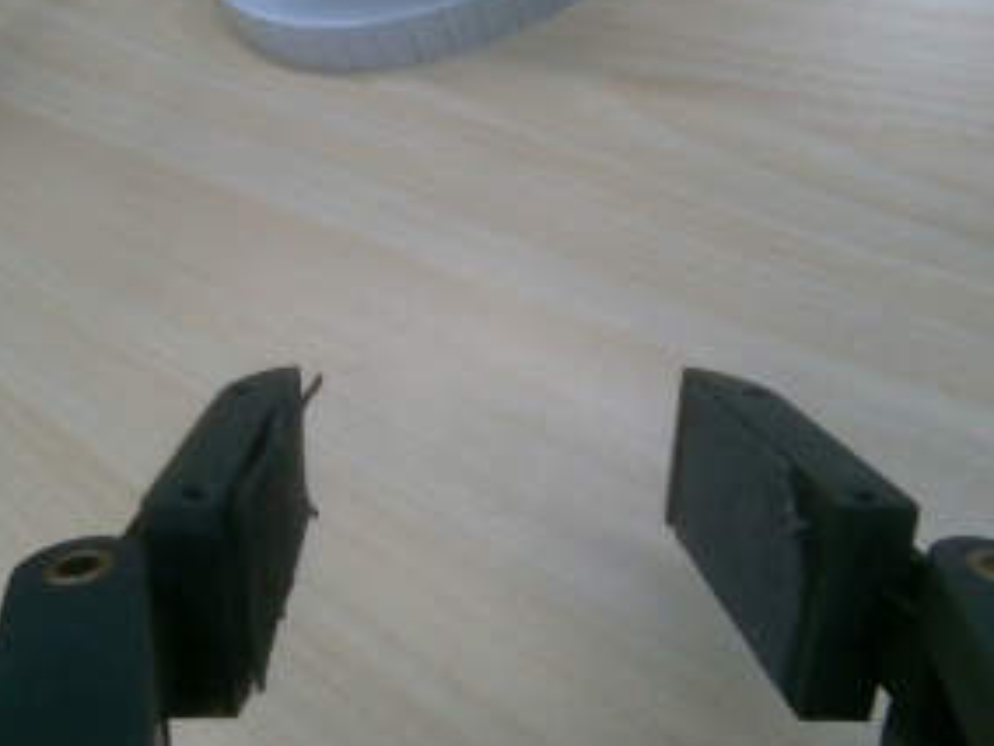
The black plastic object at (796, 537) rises 6 cm from the tabletop.
